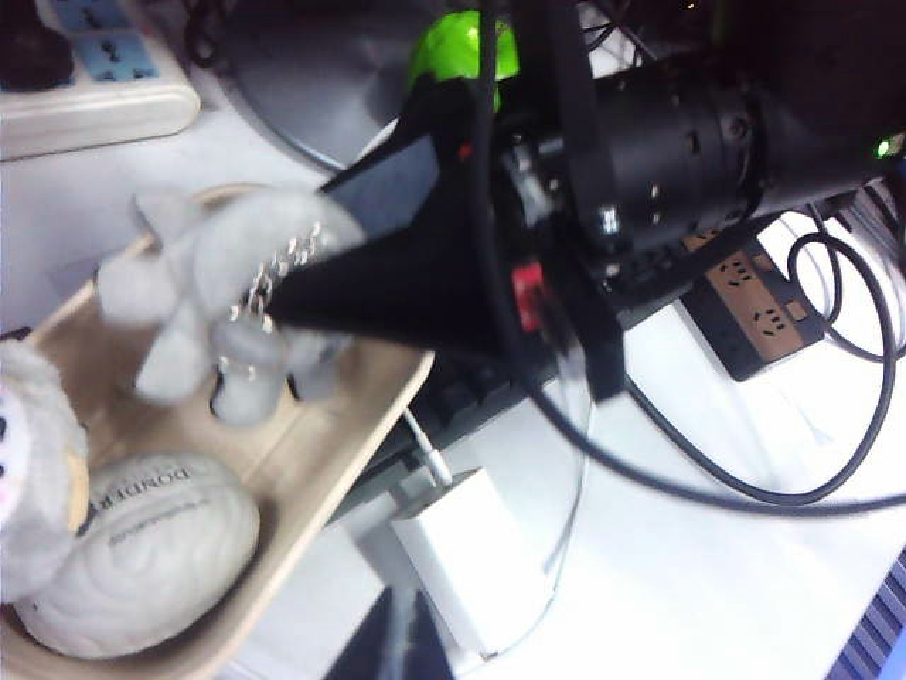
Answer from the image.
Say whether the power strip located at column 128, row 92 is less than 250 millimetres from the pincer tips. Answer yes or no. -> no
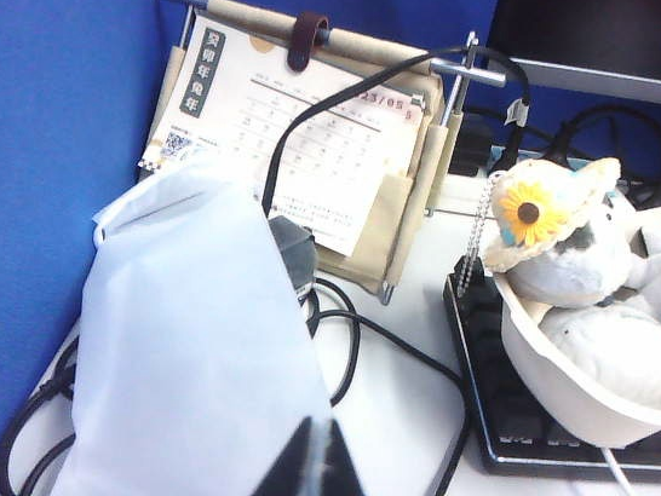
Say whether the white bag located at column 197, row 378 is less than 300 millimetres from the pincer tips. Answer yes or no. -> yes
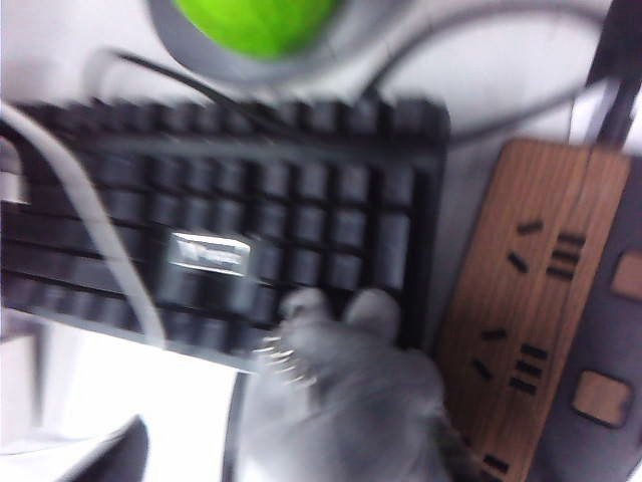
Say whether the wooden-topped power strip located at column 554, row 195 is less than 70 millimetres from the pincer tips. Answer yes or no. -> no
